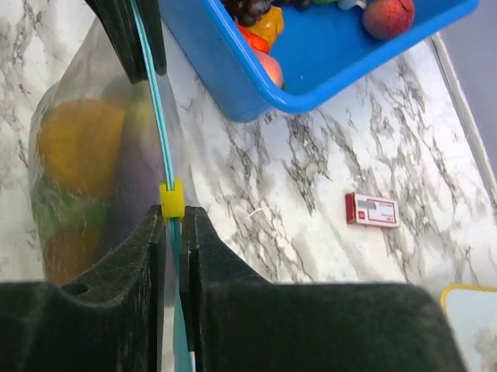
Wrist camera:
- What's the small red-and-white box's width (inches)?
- 1.4 in
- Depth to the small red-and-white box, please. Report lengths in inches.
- 18.9 in
